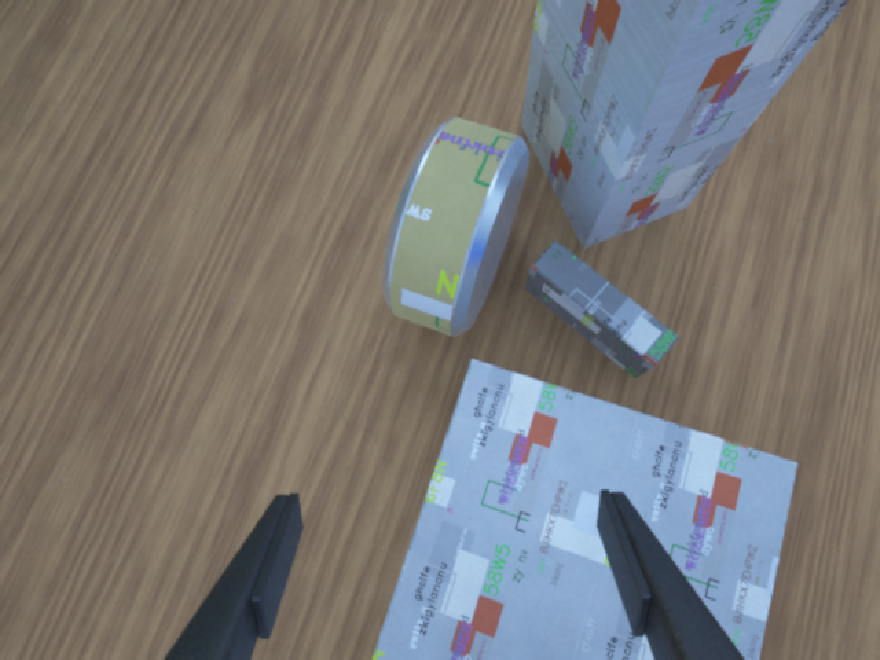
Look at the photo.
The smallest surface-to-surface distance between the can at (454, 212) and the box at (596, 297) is 0.6 inches.
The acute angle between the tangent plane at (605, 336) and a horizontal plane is 89°.
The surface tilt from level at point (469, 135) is 33°.
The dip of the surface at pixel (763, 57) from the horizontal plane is 90°.
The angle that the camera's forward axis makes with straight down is 14°.
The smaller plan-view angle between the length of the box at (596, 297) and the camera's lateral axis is 42°.
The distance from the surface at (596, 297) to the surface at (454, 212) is 3.1 inches.
